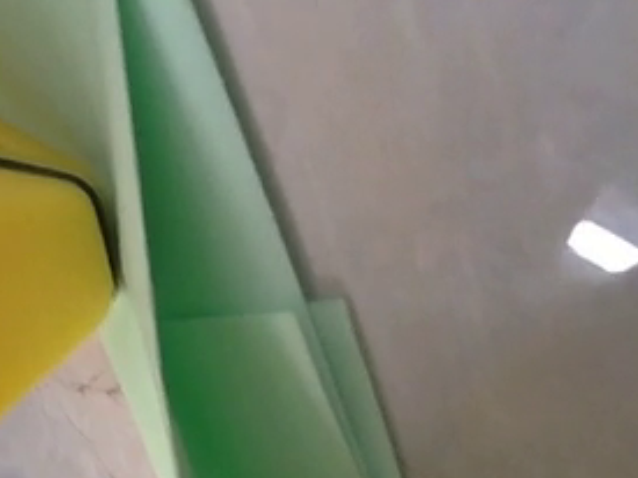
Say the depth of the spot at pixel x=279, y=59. approximately 72 mm
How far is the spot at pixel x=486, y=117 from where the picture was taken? approximately 59 mm
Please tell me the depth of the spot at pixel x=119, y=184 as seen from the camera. approximately 89 mm
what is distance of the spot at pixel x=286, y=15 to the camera approximately 70 mm
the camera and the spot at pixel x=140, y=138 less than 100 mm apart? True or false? true
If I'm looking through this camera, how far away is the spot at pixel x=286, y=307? approximately 79 mm
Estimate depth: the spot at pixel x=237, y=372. approximately 86 mm
